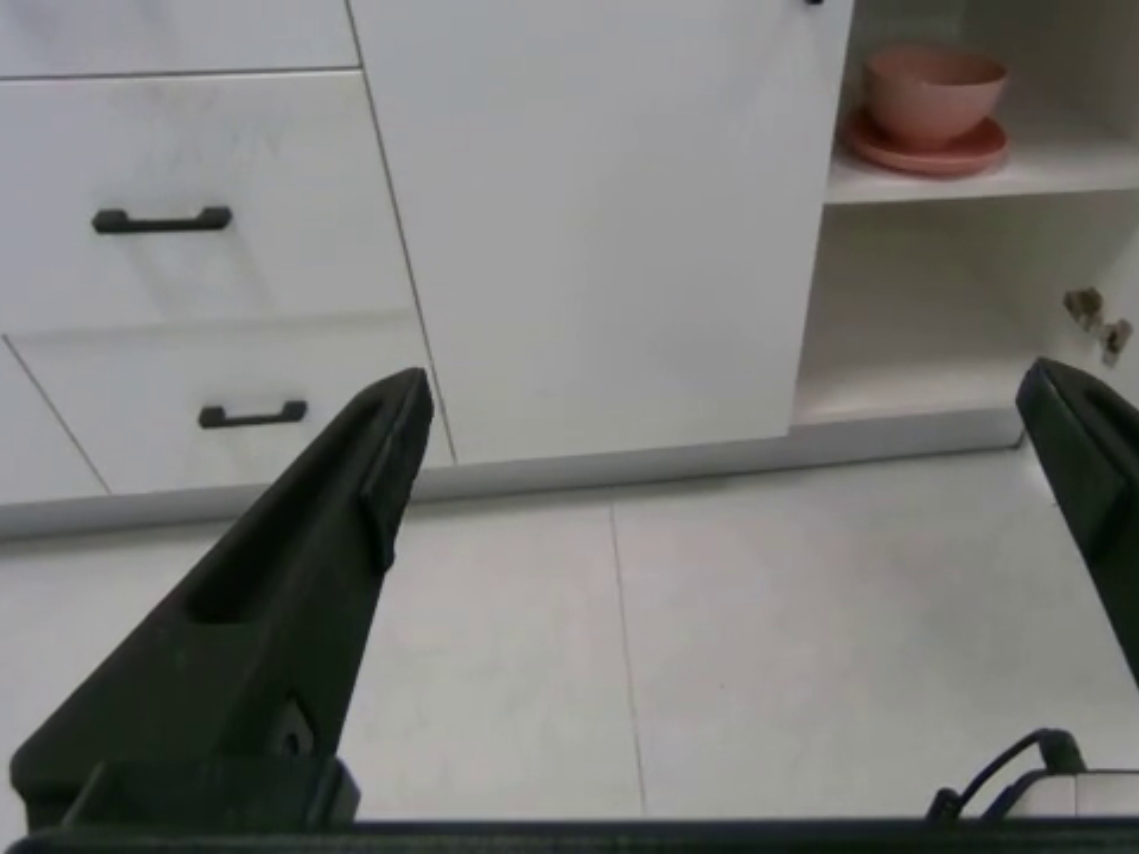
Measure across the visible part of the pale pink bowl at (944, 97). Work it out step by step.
Physical size ≈ 13.1 cm
Opposite edges: (864, 97), (1000, 97)
Size in pixels = 1000 - 864 = 136 px
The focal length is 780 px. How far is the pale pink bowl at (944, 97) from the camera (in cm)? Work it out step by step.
Distance = focal length * physical size / size in pixels = 780 * 13.1 / 136 = 75.1 cm
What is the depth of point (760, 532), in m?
0.936
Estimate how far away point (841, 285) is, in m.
1.099
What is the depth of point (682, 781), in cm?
72.8
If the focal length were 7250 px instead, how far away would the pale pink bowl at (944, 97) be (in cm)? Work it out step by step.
Distance = focal length * physical size / size in pixels = 7250 * 13.1 / 136 = 698.3 cm
